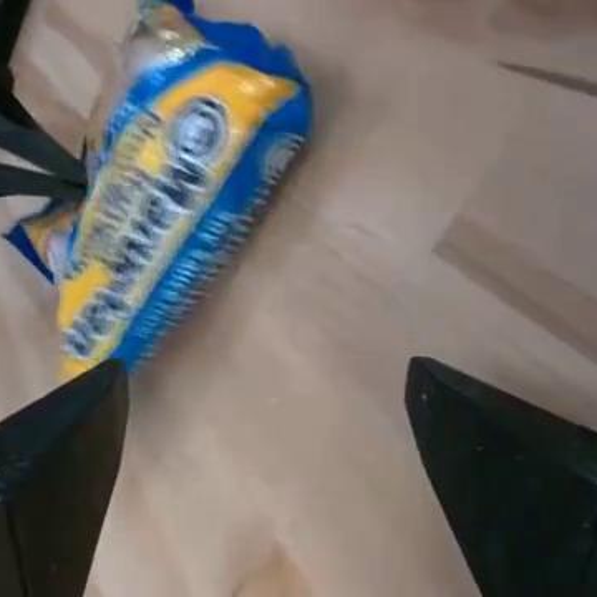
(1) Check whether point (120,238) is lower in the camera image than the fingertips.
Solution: no
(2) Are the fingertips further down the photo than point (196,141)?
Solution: yes
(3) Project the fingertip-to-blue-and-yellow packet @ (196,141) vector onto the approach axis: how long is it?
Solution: 0.075 meters
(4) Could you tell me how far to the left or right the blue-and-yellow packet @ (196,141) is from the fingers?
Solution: left: 0.021 meters
